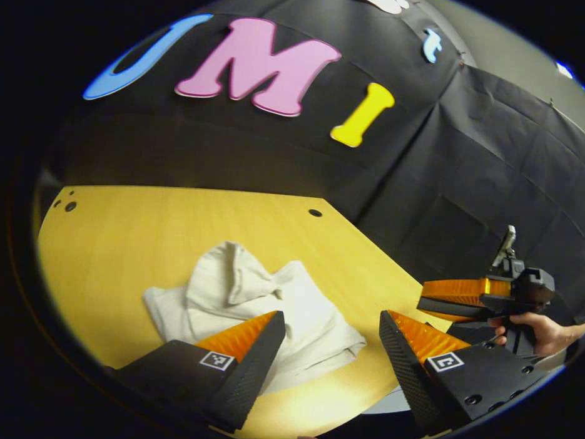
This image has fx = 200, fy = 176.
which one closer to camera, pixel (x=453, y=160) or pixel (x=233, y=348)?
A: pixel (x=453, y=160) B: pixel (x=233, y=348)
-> B
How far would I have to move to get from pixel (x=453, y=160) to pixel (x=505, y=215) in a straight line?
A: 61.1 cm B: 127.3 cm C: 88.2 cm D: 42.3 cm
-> D
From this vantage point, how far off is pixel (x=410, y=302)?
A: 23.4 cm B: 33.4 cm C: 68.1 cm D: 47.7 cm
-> D
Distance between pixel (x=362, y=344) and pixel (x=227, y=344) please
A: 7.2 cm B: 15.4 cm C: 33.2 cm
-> C
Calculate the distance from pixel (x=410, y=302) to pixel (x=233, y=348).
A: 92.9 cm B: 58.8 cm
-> B
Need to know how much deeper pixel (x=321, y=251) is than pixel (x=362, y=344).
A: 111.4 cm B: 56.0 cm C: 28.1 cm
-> C
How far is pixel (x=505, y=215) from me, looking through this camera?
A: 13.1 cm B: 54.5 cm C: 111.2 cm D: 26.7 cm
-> B
